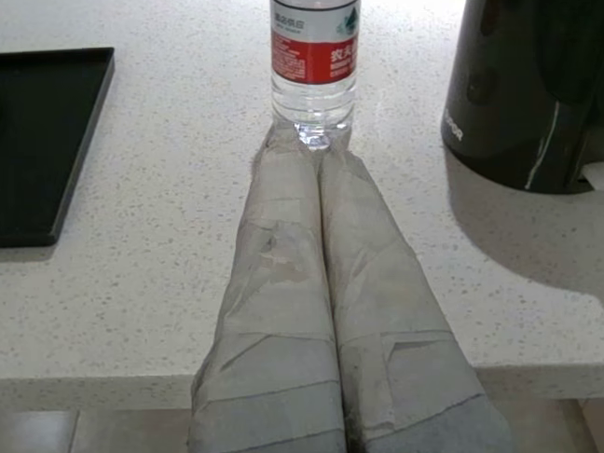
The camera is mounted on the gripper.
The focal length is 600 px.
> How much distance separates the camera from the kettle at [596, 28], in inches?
13.0in
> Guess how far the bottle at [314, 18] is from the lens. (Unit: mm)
381mm
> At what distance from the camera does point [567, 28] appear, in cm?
33.7cm
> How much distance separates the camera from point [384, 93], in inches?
19.9in
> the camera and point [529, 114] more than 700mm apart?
No
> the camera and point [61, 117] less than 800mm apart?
Yes
